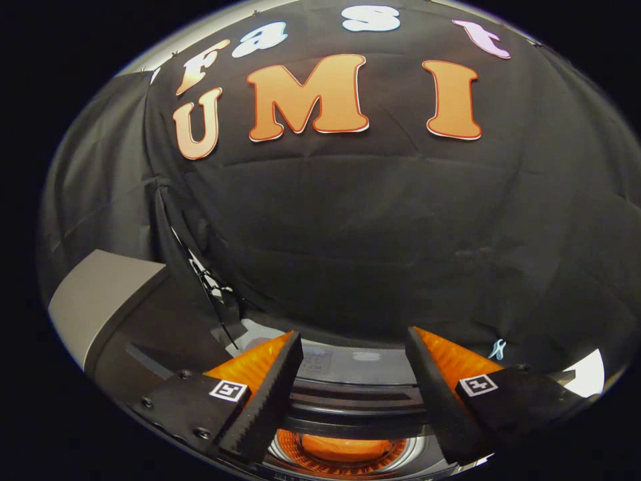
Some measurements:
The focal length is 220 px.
Guess how far the spot at 501,115 is from the lens. Reply in plain English.

34.4 cm, roughly.

From the viewpoint of this shot, is the spot at 337,160 under 90 cm away? Yes or no?

Yes.

Which has the lower depth value, the spot at 265,109 or the spot at 249,194? Reply in plain English.

That would be the spot at 265,109.

What's the depth to the spot at 424,216? Reply in plain English.

Its depth is about 59.7 cm.

